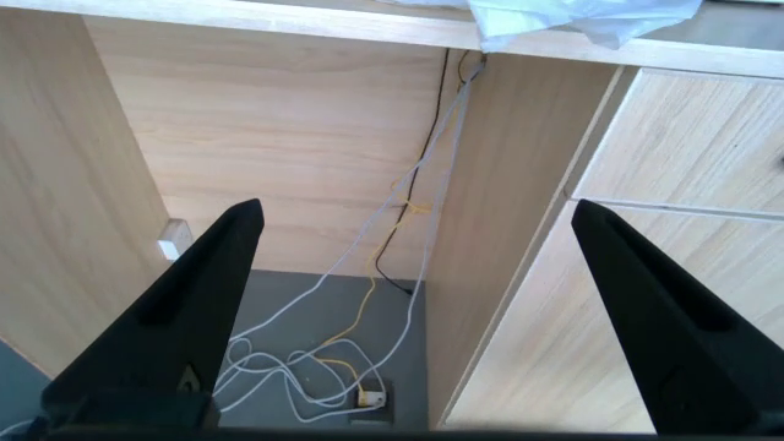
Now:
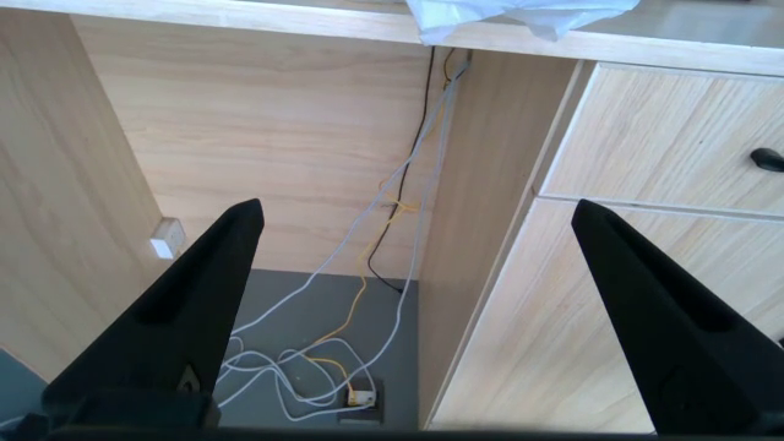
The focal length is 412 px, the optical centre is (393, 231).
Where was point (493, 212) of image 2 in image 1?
[515, 214]
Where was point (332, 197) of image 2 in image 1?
[341, 198]
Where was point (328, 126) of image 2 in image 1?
[340, 128]
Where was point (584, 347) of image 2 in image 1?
[603, 347]
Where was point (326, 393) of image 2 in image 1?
[336, 394]
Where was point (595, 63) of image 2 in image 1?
[638, 68]
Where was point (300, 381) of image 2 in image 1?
[310, 382]
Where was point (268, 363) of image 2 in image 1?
[278, 364]
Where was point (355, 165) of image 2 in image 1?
[365, 167]
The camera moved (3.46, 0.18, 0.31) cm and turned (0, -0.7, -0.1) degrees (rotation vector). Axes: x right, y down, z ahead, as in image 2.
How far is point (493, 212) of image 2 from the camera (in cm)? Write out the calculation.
Match in image 1: (515, 214)
Lens distortion: small
With the camera's turn undone = (515, 214) rotated by (0, 0.7, 0.1) degrees = (521, 214)
Parallax in x = 521 − 493 = 28 px
Pixels from centre = 521 − 393 = 128 px
Depth = (focal length × move right − pixels from centre × move ahead) ÷ parallax = (412 × 3.46 − 128 × 0.31) ÷ 28 = (1425.52 − 39.68) ÷ 28 = 1385.84 ÷ 28 = 49.5 cm
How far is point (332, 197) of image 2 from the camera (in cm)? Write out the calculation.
Match in image 1: (341, 198)
Lens distortion: small
With the camera's turn undone = (341, 198) rotated by (0, 0.7, 0.1) degrees = (346, 198)
Parallax in x = 346 − 332 = 14 px
Pixels from centre = 346 − 393 = -47 px
Depth = (focal length × move right − pixels from centre × move ahead) ÷ parallax = (412 × 3.46 − (-47) × 0.31) ÷ 14 = (1425.52 − (-14.57)) ÷ 14 = 1440.09 ÷ 14 = 102.9 cm
